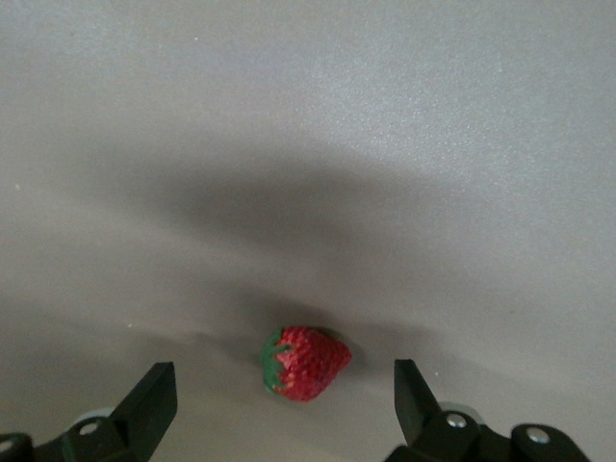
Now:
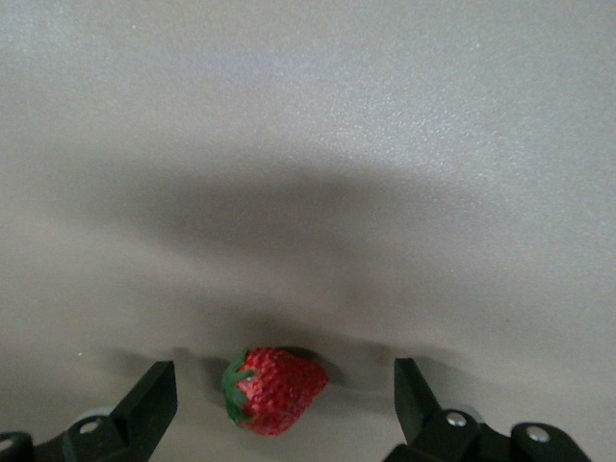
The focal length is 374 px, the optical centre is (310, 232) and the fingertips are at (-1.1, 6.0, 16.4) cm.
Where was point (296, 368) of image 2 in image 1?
[325, 344]
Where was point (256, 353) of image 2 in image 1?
[291, 330]
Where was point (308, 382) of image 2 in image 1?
[335, 357]
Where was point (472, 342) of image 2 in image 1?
[478, 329]
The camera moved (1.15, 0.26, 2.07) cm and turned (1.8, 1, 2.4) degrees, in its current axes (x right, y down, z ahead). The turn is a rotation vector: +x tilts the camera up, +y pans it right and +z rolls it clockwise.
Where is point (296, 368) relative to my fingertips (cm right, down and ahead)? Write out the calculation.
Match in image 1: (325, 344)
Lens distortion: small
Corrected for the turn = (325, 344) rotated by (-1.8, -1, -2.4) degrees = (324, 356)
Shift in x = 324 − 296 = 28 px
Pixels from centre = 324 − 310 = 14 px
Depth = (focal length × move right − pixels from centre × move ahead) / shift = (374 × 1.15 − 14 × 2.07) / 28 = (430.1 − 28.98) / 28 = 401.12 / 28 = 14.3 cm
Right of the camera = (x − centre x) × depth / focal length = (296 − 310) × 14.3 / 374 = -0.5 cm
Down from the camera = (y − centre y) × depth / focal length = (368 − 232) × 14.3 / 374 = 5.2 cm
From the fingertips = (right, down, depth) − fingertips = (-0.5, 5.2, 14.3) − (-1.1, 6.0, 16.4) = (0.6, -0.8, -2.1) cm
If I closed now, would that point be between the fingertips? yes
